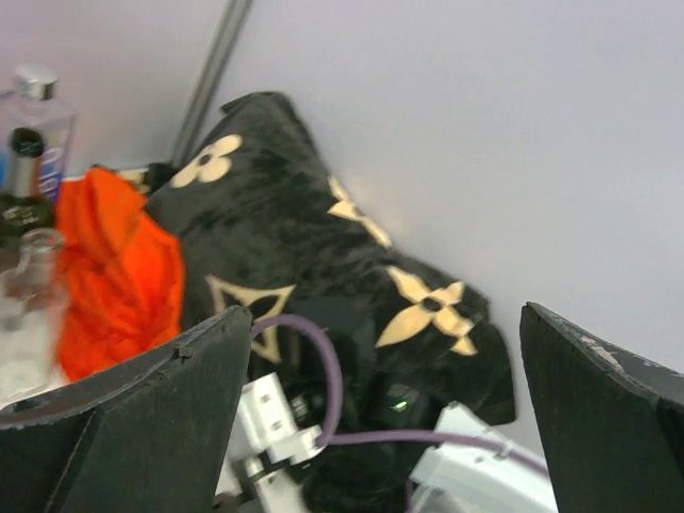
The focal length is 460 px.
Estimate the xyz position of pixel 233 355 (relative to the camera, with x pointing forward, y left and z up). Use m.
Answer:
(0.135, 0.030, -0.028)

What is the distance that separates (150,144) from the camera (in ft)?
3.080

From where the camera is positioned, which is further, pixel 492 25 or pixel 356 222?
pixel 356 222

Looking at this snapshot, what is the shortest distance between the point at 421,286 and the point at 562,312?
0.208m

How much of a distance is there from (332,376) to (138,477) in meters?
0.303

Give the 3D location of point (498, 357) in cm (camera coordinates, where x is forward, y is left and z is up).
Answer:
(66.1, -23.2, -14.9)

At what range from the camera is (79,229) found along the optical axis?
754 millimetres

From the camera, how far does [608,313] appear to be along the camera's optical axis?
603 millimetres

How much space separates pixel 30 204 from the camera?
51.6cm

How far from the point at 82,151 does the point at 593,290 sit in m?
0.863

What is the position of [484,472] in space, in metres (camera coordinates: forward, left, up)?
(0.369, -0.118, -0.179)

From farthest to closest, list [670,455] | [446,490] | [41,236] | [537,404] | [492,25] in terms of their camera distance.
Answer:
1. [492,25]
2. [41,236]
3. [446,490]
4. [537,404]
5. [670,455]

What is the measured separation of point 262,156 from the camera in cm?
70.0

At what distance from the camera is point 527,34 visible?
57.7cm

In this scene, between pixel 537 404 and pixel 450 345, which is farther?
pixel 450 345

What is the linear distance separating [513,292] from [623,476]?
631mm

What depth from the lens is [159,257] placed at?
68.7cm

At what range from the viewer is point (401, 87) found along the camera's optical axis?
27.36 inches

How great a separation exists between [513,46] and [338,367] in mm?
482

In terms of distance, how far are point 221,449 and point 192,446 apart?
0.020 metres

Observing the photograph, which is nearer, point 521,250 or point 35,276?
point 35,276

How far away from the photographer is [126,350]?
0.646 m

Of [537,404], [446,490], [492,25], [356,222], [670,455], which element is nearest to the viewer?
[670,455]
